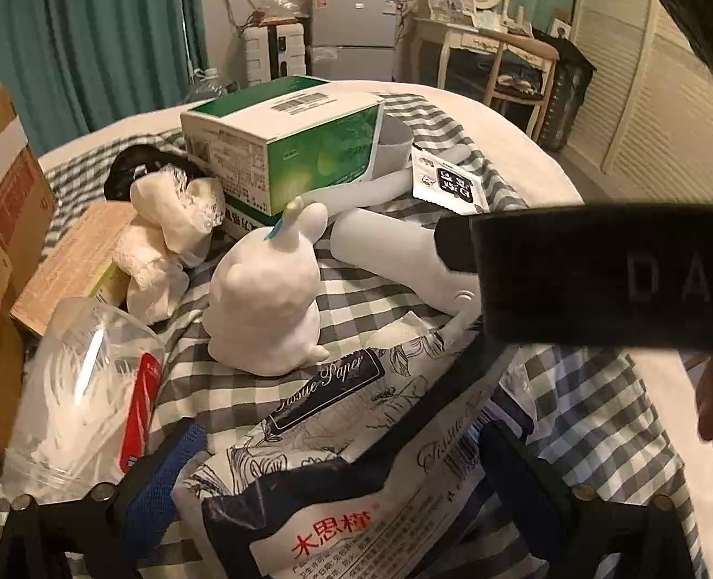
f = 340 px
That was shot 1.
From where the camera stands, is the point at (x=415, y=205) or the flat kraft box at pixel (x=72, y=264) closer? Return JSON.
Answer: {"value": "flat kraft box at pixel (x=72, y=264)"}
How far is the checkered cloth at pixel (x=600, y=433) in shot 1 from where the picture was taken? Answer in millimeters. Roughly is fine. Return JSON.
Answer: {"value_mm": 124}
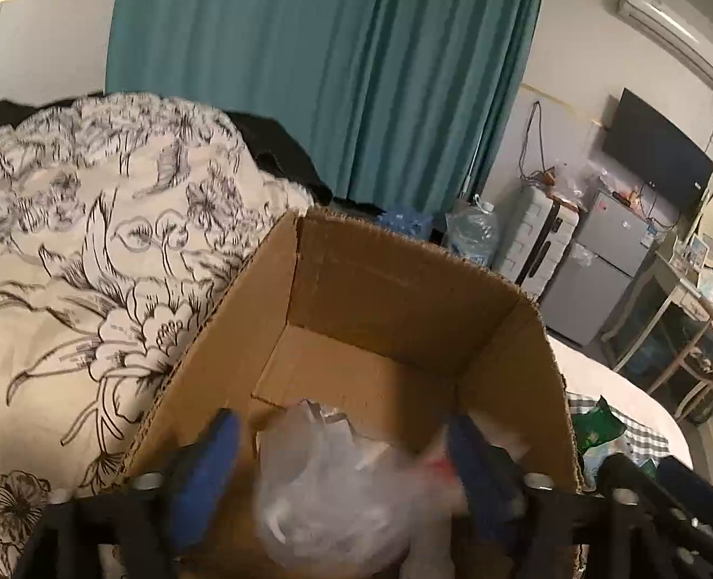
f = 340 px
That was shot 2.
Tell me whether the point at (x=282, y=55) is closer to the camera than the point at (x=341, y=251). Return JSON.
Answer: {"value": false}
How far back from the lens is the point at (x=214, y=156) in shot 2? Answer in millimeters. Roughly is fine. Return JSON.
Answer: {"value_mm": 365}
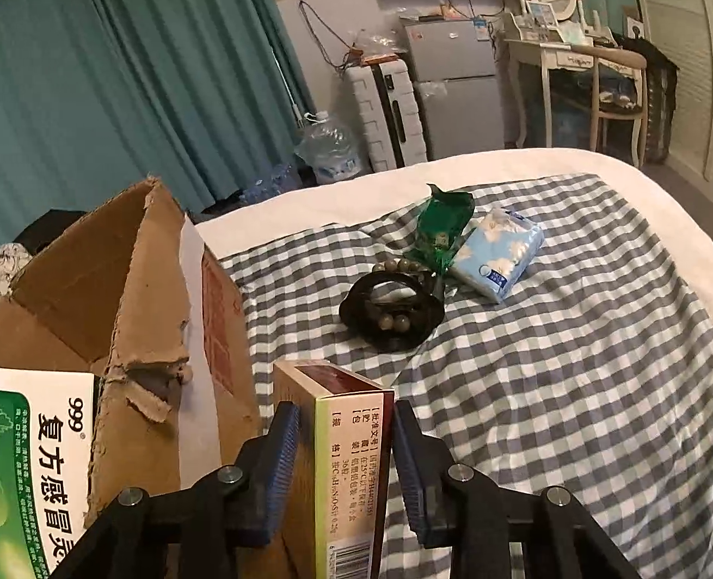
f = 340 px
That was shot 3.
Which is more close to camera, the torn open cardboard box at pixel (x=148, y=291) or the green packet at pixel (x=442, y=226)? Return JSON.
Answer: {"value": "torn open cardboard box"}
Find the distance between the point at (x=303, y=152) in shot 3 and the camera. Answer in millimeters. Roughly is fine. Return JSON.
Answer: {"value_mm": 1525}
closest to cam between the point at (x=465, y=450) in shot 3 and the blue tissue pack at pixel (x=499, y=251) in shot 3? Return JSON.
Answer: {"value": "point at (x=465, y=450) in shot 3"}
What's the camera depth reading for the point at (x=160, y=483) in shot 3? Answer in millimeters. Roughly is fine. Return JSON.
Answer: {"value_mm": 74}
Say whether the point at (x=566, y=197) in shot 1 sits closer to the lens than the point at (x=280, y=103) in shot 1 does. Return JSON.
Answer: {"value": false}
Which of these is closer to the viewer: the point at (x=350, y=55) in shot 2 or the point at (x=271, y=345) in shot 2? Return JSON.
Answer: {"value": "point at (x=271, y=345) in shot 2"}
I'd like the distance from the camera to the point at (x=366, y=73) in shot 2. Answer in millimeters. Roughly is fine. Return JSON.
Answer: {"value_mm": 1739}
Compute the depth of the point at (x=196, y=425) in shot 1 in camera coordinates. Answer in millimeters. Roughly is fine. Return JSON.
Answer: {"value_mm": 96}
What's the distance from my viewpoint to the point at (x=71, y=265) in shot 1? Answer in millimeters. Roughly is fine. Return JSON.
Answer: {"value_mm": 141}
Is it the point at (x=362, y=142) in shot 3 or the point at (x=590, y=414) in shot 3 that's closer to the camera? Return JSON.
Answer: {"value": "point at (x=590, y=414) in shot 3"}
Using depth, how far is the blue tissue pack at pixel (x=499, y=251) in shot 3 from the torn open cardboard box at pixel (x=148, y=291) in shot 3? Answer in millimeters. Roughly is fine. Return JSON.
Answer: {"value_mm": 232}
